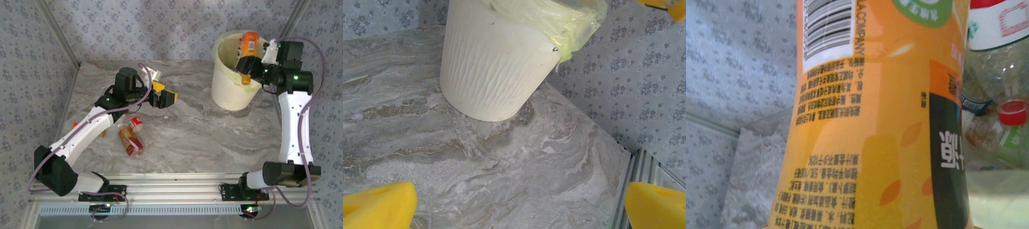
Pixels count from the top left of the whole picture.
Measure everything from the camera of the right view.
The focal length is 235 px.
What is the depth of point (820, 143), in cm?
6.4
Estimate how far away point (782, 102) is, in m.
0.77
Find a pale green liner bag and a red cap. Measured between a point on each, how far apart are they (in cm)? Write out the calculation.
Pale green liner bag: pixel (1011, 207), depth ≈ 12.9 cm
Red cap: pixel (1012, 111), depth ≈ 26.1 cm
Offset in the image plane ≈ 11.2 cm
Depth offset = 26.1 - 12.9 = 13.2 cm
Total distance = sqrt(offset in the image plane^2 + depth offset^2) = sqrt(11.2^2 + 13.2^2) = 17.3 cm
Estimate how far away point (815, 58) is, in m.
0.07
